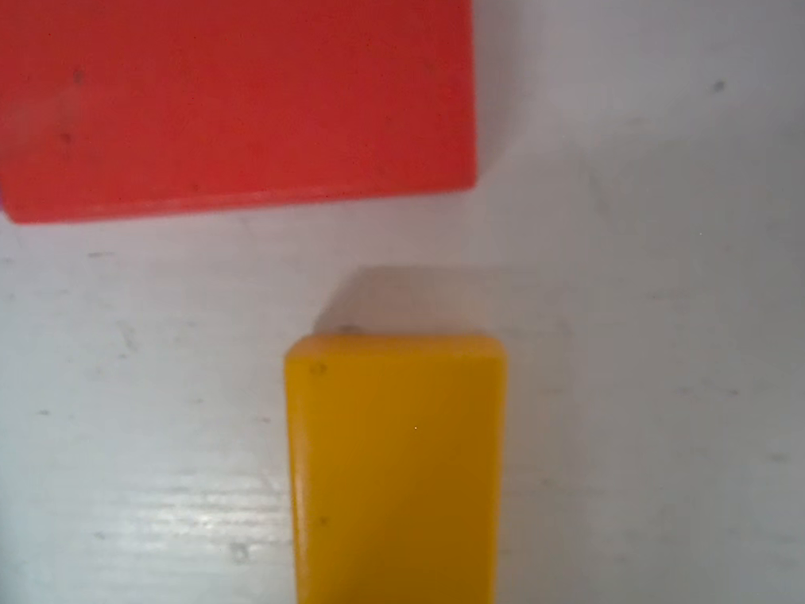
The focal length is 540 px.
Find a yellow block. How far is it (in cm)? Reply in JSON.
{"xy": [397, 598], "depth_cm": 7.5}
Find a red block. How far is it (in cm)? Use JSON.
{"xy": [212, 59], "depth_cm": 6.4}
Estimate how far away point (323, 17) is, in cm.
6.2
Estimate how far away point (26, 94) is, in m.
0.07
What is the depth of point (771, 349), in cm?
7.8
